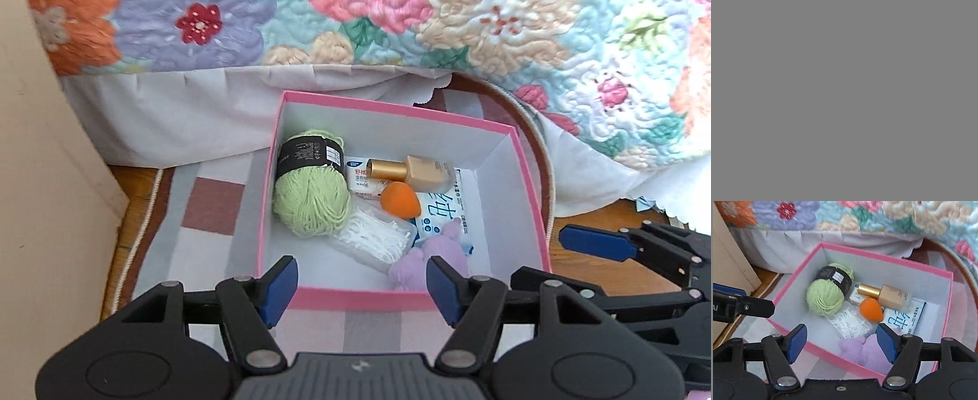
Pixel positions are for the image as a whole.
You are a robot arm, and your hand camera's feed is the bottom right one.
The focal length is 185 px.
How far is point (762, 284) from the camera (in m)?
0.50
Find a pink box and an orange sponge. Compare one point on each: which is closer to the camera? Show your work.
Pink box: at (947, 302), depth ~ 26.4 cm
Orange sponge: at (871, 310), depth ~ 34.5 cm
Depths: 26.4 < 34.5
Closer to the camera: pink box
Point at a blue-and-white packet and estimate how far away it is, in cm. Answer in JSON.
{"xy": [906, 319], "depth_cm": 34.1}
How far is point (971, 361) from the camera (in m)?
0.06
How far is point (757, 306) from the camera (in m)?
0.17
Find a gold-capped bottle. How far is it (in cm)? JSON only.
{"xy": [886, 296], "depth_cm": 34.6}
